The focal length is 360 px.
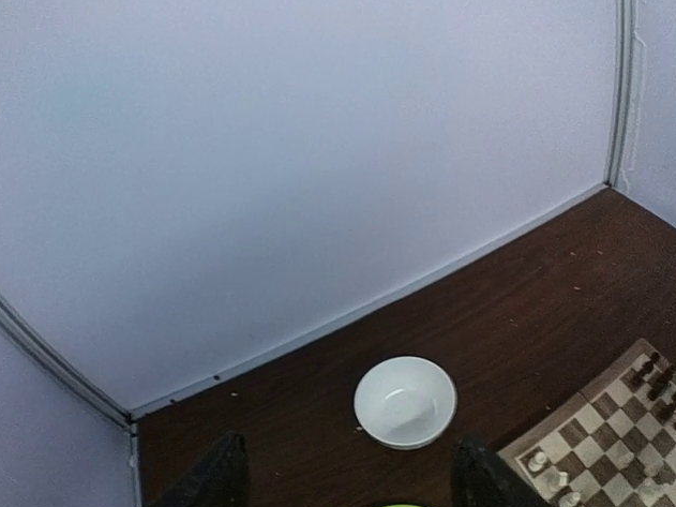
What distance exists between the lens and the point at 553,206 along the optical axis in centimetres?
68.3

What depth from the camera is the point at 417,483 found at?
0.362m

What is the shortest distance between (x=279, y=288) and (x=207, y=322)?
0.405 feet

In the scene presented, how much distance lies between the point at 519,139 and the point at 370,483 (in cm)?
57.9

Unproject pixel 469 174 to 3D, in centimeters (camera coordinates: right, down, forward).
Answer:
(21.3, -13.0, 55.2)

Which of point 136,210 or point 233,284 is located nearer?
point 136,210

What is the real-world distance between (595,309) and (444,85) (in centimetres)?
41.3

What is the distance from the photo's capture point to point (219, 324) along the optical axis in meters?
0.532

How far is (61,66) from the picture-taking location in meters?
0.273

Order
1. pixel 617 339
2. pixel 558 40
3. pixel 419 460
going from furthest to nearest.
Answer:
1. pixel 558 40
2. pixel 617 339
3. pixel 419 460

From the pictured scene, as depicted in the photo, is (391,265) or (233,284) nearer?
(233,284)

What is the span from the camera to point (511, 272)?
57.4 cm

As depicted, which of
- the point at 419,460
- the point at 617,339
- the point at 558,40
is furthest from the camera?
the point at 558,40

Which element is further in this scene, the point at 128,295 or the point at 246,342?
the point at 246,342

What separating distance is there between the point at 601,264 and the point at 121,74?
0.763 metres

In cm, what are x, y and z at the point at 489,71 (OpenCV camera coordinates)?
(22.3, -27.4, 46.2)

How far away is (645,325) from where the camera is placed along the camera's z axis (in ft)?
1.345

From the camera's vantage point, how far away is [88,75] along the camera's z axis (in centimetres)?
29.2

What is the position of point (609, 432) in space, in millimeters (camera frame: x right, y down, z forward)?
(320, 209, 306)

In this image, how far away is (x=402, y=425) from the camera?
409 mm

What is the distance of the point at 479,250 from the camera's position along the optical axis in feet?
2.101

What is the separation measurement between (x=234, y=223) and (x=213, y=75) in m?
0.188

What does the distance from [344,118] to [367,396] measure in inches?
13.66
